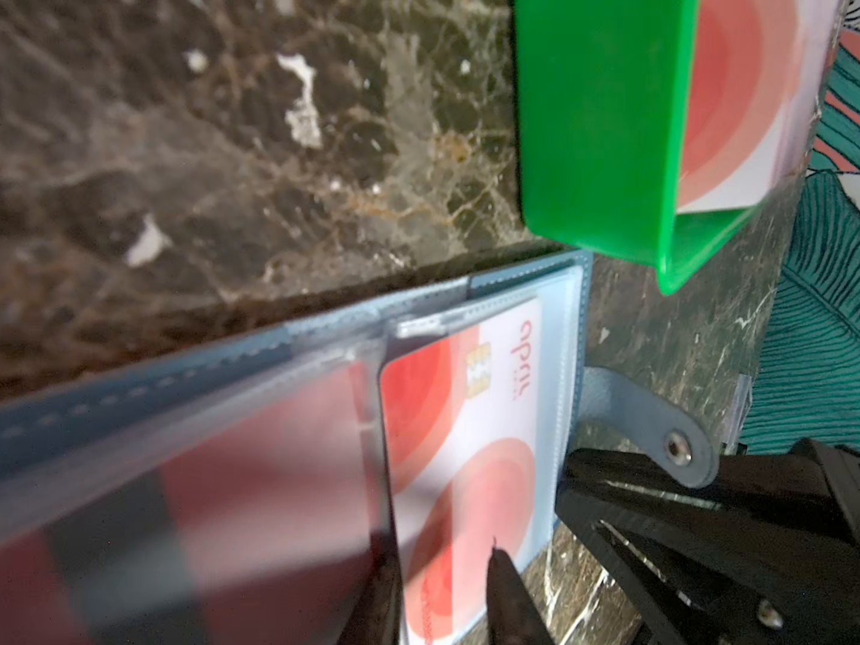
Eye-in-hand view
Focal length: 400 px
How much further along its pointing direction must the tool tip go to reach the level of the green tray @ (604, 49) (m)?
Answer:
The green tray is 0.027 m ahead.
Horizontal and vertical move so the jaws point at the green tray (m)?
Answer:
Approximately 0.031 m right and 0.100 m up.
